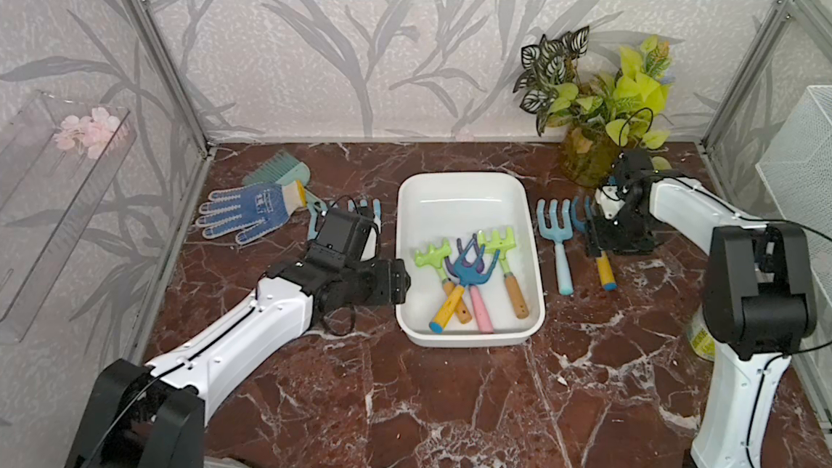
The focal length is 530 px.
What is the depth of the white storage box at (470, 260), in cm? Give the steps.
Edge pixels: (470, 171), (470, 348)
Real size ≈ 34.7 cm
Size in pixels = 348 - 171 = 177 px
Distance = focal length · real size / size in pixels = 530 · 34.7 / 177 = 103.9 cm
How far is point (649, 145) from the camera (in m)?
0.950
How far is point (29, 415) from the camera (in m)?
0.756
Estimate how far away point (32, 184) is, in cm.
75.9
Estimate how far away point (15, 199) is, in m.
0.733
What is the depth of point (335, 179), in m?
1.168
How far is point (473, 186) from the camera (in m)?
1.055
